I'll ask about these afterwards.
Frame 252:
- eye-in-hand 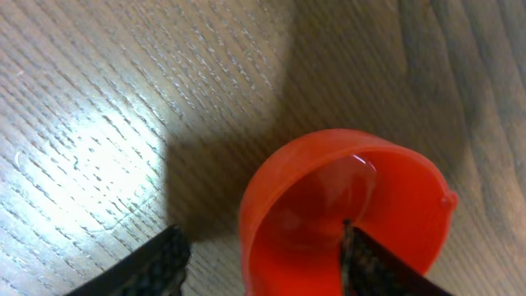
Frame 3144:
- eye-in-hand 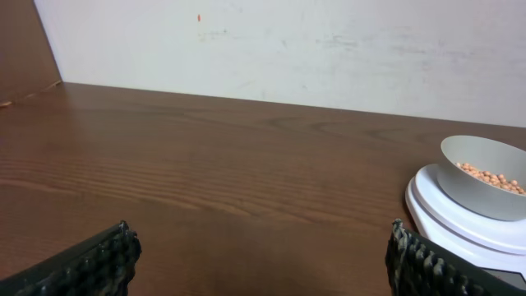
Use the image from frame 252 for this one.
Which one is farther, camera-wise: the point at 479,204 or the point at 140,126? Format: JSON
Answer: {"estimate": "point at 479,204"}
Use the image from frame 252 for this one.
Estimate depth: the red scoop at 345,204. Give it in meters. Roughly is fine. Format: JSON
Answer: {"estimate_m": 0.10}
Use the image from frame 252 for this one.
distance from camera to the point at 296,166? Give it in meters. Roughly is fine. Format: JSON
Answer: {"estimate_m": 0.07}
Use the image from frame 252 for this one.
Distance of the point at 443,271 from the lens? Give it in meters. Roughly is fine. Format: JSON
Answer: {"estimate_m": 0.13}
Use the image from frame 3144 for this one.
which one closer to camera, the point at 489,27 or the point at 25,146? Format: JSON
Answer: {"estimate": "point at 25,146"}
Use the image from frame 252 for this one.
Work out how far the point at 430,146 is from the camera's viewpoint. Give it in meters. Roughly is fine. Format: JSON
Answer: {"estimate_m": 0.11}
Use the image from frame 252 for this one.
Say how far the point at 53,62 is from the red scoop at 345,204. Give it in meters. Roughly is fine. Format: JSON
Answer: {"estimate_m": 0.11}
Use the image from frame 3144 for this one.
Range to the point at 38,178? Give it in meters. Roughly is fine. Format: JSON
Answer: {"estimate_m": 0.35}
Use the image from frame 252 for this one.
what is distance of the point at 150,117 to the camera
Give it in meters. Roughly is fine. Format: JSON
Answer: {"estimate_m": 0.09}
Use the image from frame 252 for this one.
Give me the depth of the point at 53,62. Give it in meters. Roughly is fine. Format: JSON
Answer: {"estimate_m": 0.08}
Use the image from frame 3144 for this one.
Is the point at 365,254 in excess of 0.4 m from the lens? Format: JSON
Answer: {"estimate": false}
